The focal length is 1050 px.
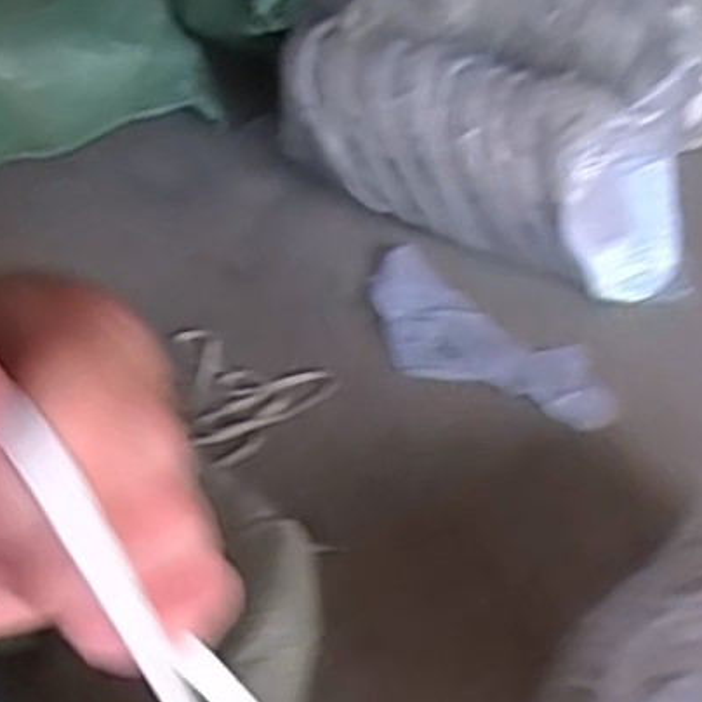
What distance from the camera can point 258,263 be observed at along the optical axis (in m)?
1.318

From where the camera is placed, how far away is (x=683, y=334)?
3.786 feet

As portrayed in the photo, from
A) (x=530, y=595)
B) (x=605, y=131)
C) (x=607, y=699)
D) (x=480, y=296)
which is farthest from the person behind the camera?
(x=480, y=296)

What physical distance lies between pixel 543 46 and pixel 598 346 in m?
0.324

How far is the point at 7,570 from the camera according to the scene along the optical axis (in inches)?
7.83

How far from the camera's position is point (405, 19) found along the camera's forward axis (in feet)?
3.777

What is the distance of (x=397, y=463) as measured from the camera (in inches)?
40.95

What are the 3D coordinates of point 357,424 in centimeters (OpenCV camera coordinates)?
(0.6, 7.6, 107.3)

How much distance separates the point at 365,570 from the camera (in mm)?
968

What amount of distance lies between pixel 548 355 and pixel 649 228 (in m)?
0.189

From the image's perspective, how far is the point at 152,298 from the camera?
1336 millimetres

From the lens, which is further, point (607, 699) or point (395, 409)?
point (395, 409)

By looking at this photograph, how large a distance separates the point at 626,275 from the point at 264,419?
433 mm

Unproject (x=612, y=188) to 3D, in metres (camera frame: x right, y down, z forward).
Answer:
(0.276, -0.172, 1.120)

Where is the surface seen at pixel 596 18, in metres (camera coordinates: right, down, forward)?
(0.246, -0.334, 1.065)

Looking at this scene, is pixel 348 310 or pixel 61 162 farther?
pixel 61 162

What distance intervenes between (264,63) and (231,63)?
0.046m

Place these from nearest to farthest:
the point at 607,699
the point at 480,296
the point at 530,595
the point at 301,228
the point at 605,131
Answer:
1. the point at 607,699
2. the point at 530,595
3. the point at 605,131
4. the point at 480,296
5. the point at 301,228

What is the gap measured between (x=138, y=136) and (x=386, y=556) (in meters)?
0.715

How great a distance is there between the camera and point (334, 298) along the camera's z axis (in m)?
1.251

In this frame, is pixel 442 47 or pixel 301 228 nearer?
pixel 442 47

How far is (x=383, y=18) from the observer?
1.183 m

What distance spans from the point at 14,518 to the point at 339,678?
752mm
